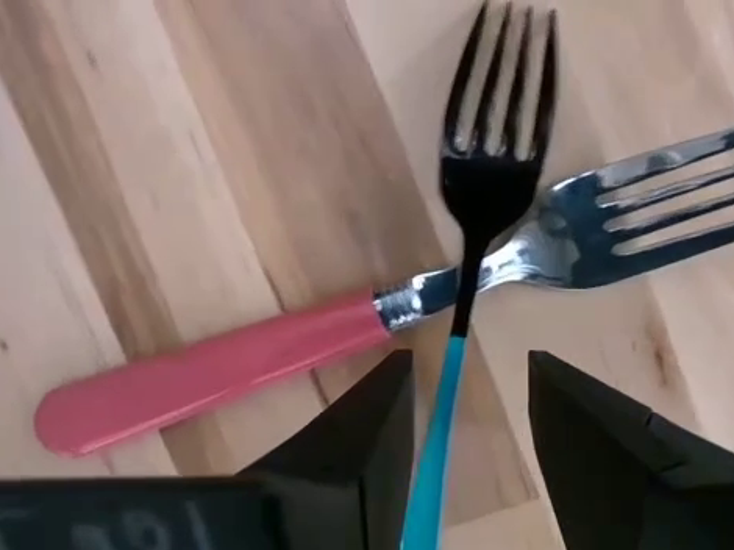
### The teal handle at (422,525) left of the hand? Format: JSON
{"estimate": true}

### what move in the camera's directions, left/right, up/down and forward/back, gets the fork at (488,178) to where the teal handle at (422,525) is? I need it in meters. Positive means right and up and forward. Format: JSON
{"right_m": -0.015, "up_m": -0.085, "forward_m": 0.008}

